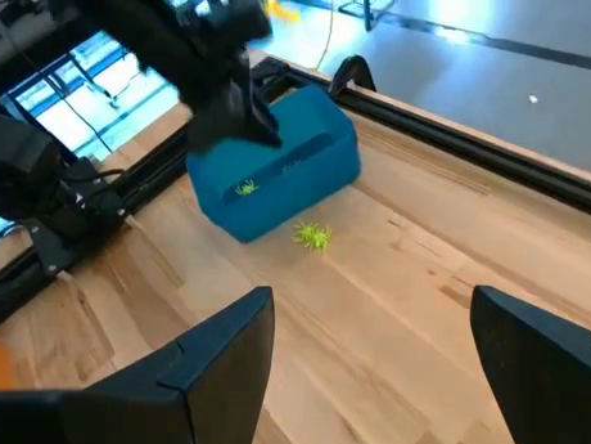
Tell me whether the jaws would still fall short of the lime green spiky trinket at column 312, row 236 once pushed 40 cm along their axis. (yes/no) No
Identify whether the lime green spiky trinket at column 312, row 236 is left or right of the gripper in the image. left
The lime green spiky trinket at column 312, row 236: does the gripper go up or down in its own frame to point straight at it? Down
